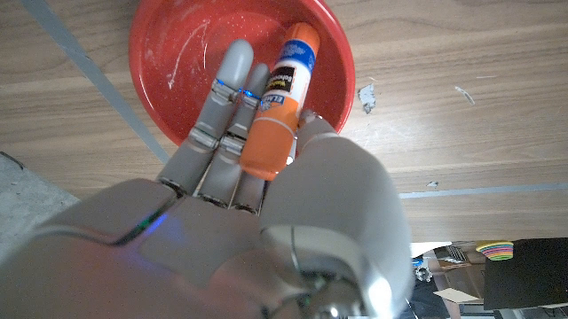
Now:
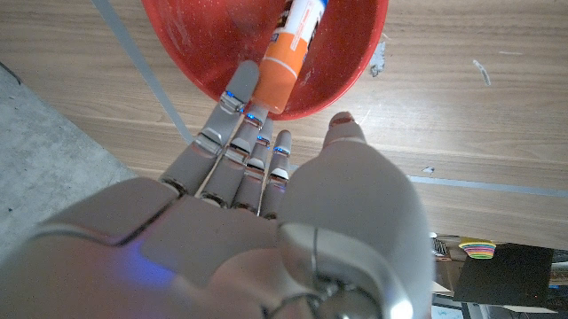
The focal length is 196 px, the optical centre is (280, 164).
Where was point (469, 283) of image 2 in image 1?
[496, 287]
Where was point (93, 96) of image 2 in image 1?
[96, 168]
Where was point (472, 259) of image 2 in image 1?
[493, 261]
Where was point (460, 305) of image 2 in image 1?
[491, 311]
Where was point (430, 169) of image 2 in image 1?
[434, 183]
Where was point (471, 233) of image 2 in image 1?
[486, 236]
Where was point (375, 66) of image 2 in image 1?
[367, 104]
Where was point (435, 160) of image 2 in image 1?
[437, 175]
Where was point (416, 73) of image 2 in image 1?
[406, 104]
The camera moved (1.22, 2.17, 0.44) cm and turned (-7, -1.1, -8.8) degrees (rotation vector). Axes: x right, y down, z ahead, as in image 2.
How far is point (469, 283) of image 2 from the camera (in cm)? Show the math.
In image 1: (496, 287)
Lens distortion: small, but non-square pixels can throw off triangulation
Depth ~ 75.3 cm
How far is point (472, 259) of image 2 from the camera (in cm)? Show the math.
In image 1: (493, 261)
Lens distortion: small, but non-square pixels can throw off triangulation
Depth ~ 81.2 cm
